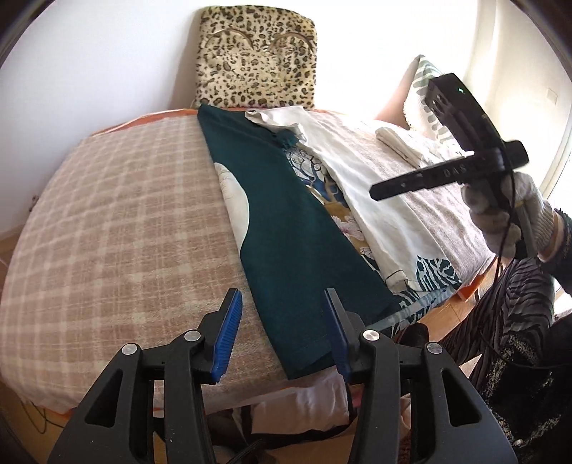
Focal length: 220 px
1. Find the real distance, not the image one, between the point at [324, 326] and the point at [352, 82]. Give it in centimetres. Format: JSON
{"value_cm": 89.6}
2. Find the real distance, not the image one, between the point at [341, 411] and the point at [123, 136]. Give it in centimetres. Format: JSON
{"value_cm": 76.7}
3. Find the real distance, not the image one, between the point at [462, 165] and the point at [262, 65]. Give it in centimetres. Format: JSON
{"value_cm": 60.8}
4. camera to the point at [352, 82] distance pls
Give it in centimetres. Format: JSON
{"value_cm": 68.7}
